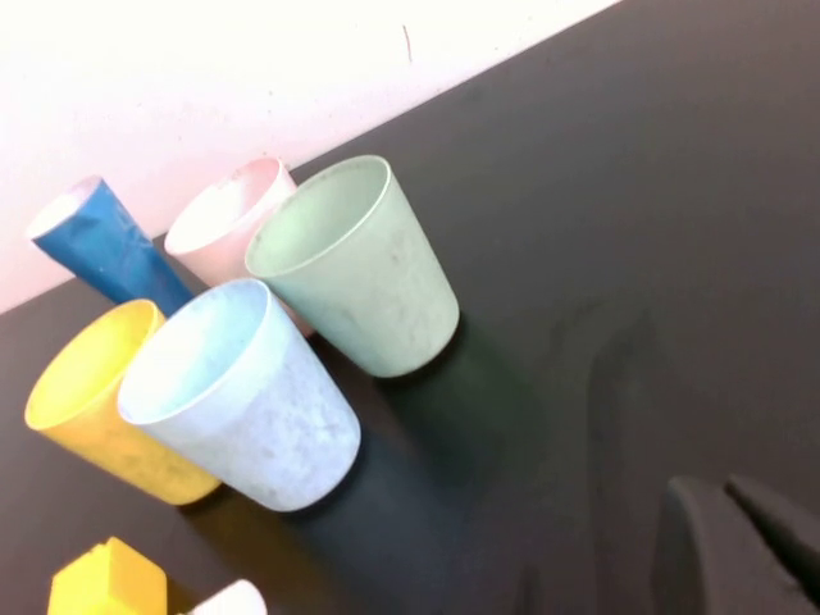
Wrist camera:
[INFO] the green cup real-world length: 0.097 m
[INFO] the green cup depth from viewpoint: 0.292 m
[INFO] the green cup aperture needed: 0.061 m
